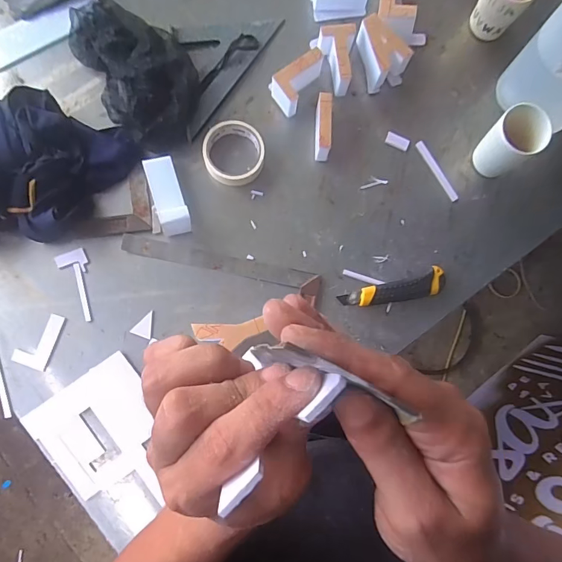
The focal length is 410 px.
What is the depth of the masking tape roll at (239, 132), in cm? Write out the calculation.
Opposite edges: (233, 120), (233, 186)
True size ≈ 9.9 cm
Size in the image = 186 − 120 = 66 px
Depth = focal length × true size / size in the image = 410 × 9.9 / 66 = 61.5 cm
